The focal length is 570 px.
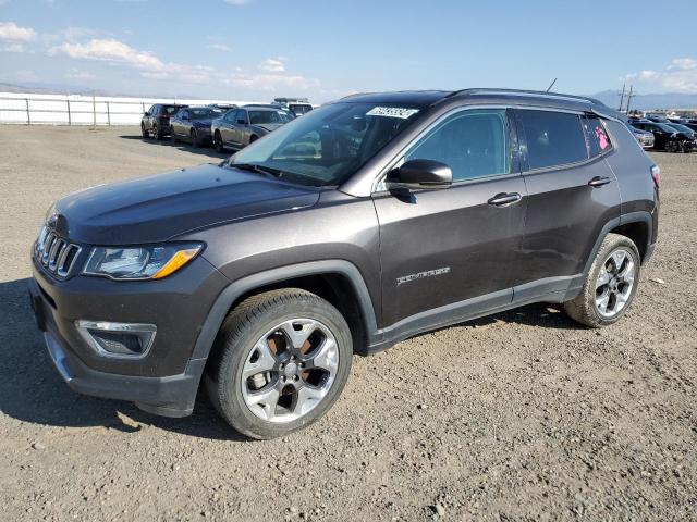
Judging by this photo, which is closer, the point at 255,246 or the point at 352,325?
the point at 255,246

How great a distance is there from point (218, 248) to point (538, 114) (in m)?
2.65

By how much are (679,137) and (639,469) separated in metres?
29.0

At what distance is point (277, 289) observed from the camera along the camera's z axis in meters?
3.03

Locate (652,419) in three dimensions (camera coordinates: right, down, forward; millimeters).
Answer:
(1820, 948, 3402)

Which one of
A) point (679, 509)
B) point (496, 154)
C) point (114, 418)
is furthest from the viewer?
point (496, 154)

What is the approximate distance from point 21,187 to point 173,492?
32.6 ft

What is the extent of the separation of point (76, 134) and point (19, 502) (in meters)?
29.9

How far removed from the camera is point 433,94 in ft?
12.7

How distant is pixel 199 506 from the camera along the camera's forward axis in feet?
8.45

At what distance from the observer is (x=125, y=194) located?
330 centimetres

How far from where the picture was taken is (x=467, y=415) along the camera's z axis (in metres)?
3.37

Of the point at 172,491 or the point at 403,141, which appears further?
the point at 403,141

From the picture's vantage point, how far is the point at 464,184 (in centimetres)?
359

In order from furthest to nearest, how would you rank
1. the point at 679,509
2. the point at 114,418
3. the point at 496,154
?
the point at 496,154 → the point at 114,418 → the point at 679,509

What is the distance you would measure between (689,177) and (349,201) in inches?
662

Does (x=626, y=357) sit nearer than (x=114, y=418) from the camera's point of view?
No

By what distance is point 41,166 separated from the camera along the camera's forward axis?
14.3 metres

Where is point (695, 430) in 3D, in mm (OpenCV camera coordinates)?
(2002, 977, 3283)

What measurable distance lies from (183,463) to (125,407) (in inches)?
27.4

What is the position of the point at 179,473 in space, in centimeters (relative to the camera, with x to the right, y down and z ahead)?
(-83, 104, 279)

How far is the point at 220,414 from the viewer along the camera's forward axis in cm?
298

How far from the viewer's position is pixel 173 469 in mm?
2814
